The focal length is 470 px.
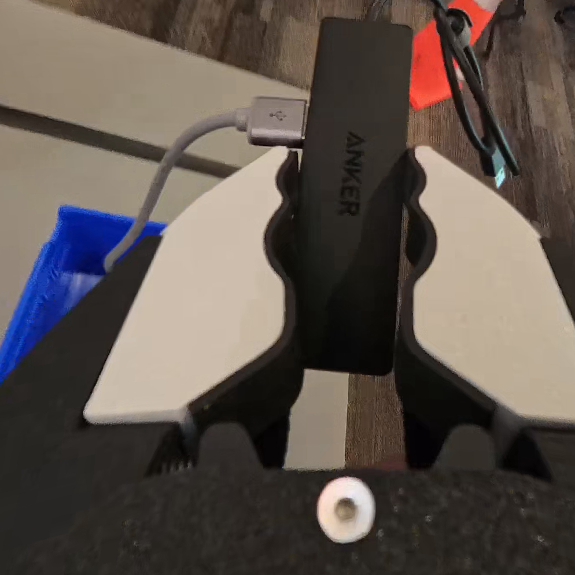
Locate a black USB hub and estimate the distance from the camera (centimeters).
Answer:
[352,192], 12.6 centimeters

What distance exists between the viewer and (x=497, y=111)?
182.9 centimetres

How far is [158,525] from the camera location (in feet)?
0.19

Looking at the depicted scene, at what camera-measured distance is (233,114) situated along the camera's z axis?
159 millimetres

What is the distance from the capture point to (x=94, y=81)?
0.57m

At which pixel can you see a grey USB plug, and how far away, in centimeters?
(275,121), 13.7 centimeters

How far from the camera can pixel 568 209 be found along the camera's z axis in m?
1.80

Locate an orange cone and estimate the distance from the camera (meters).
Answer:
[481,6], 1.327 meters

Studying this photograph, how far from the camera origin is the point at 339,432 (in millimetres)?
559

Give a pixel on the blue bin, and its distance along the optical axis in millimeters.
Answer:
(61, 264), 467 millimeters

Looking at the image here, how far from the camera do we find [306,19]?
1632mm

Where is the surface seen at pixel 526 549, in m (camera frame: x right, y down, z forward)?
(0.025, 0.025, 0.050)

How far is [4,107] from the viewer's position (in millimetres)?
532
